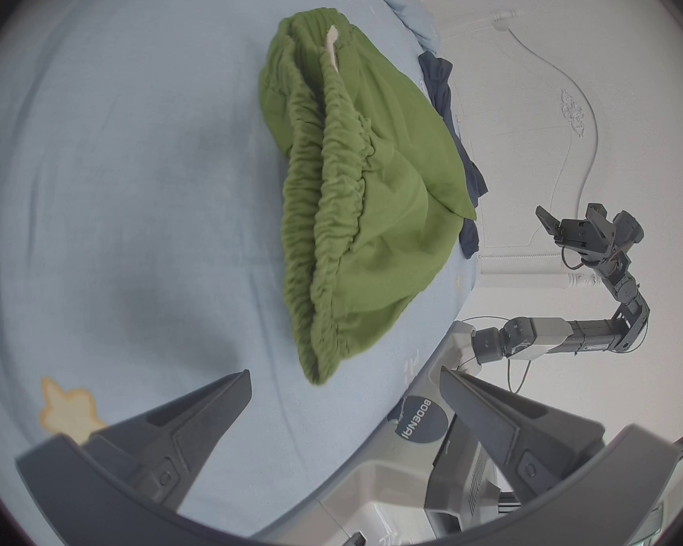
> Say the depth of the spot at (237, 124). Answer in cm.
9.2
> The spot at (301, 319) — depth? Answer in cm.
10.0
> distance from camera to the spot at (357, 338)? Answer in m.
0.135
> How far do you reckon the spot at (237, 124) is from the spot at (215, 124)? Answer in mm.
13
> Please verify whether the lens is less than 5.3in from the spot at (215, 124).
yes
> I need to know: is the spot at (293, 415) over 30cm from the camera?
no
